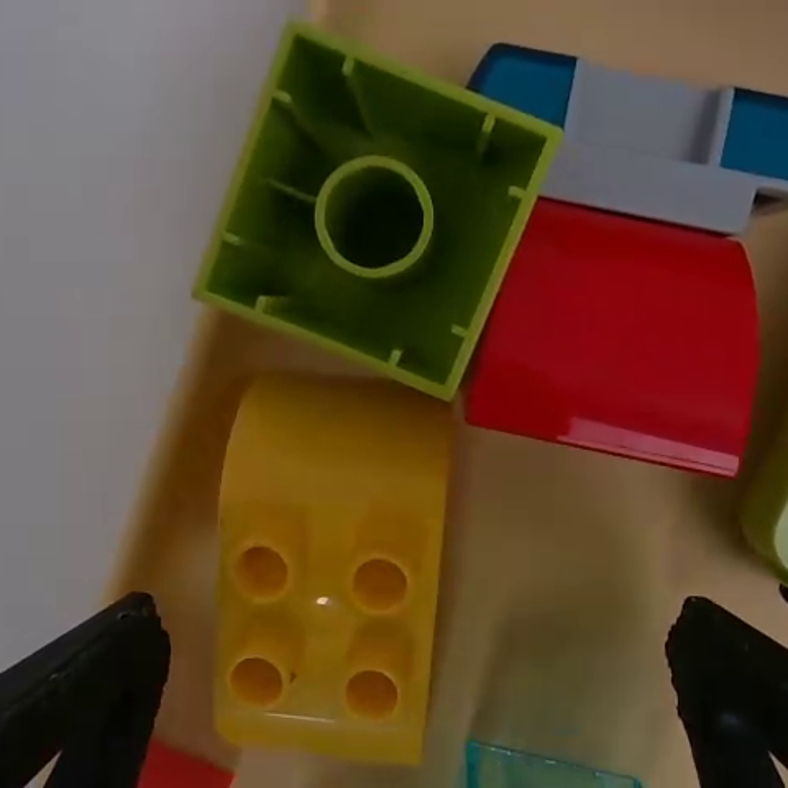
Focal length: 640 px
<question>The green block at [503, 214]: nearer than 0.1 metres to the end effector's fingertips?</question>
<answer>yes</answer>
<question>In 3D, how far are the fingertips from the yellow block at [332, 567]? In meters, please. Digits only.</question>
<answer>0.016</answer>
